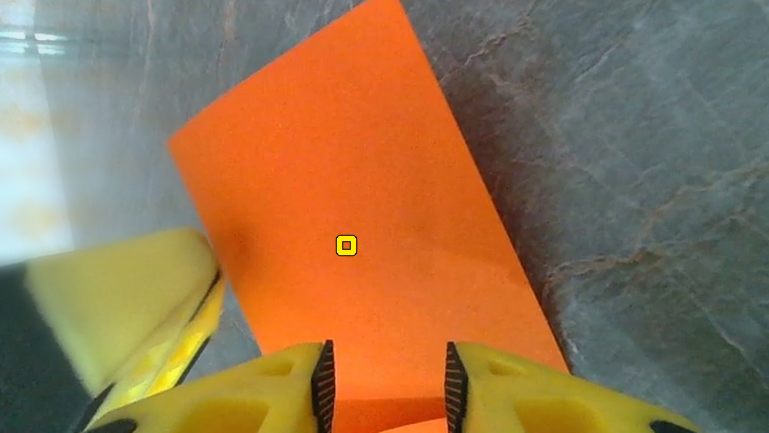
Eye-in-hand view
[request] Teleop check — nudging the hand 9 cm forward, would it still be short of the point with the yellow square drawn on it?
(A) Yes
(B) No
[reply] B
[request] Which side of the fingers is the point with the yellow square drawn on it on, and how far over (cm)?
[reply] Left by 1.1 cm.
